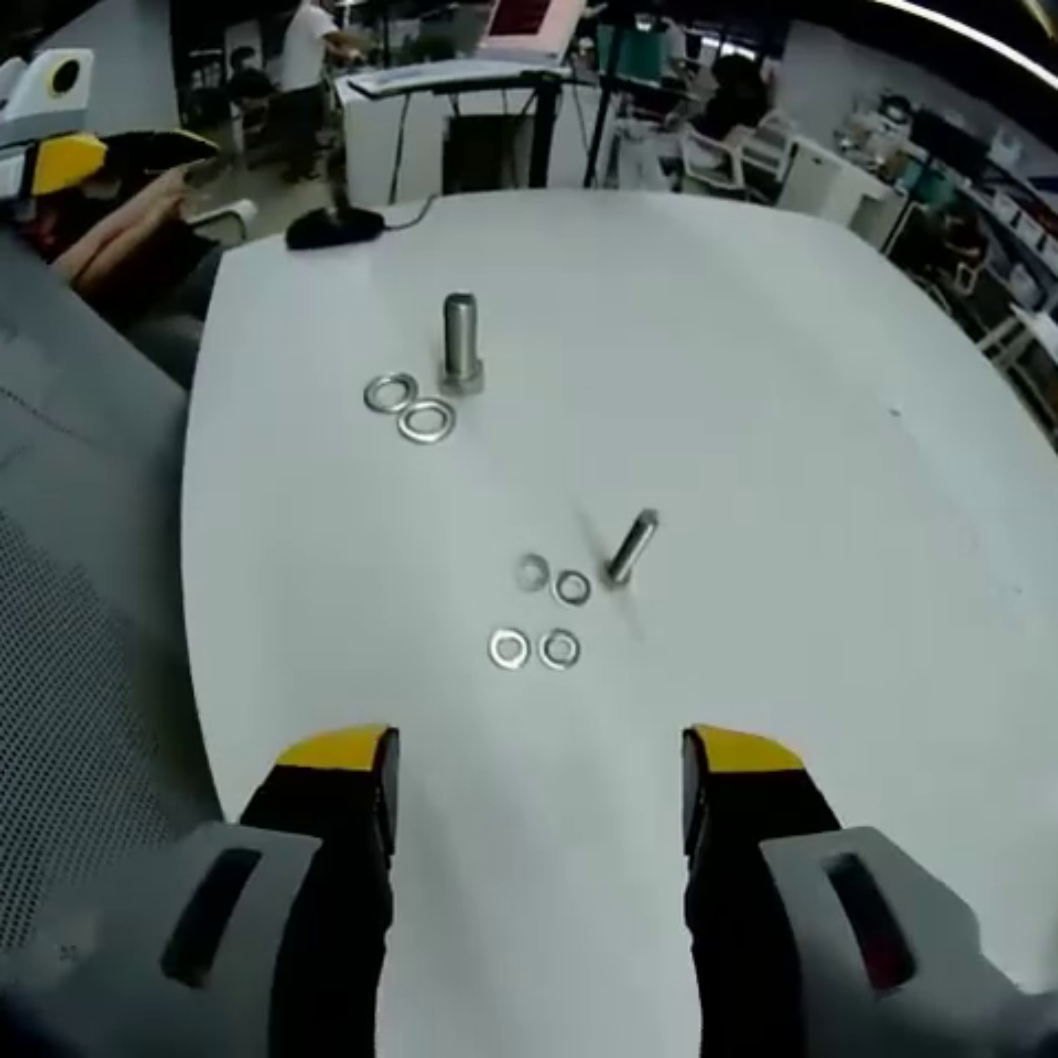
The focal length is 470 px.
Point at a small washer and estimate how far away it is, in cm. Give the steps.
Pixel: (426, 408)
Opposite edges: (401, 434), (452, 408)
Size in pixels = √((452 - 401)² + (434 - 408)²) = 57 px
Real size ≈ 3.6 cm
Distance = focal length · real size / size in pixels = 470 · 3.6 / 57 = 29.7 cm
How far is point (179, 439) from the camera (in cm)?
27.7
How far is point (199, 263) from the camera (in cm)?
71.9
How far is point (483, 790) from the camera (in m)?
0.181
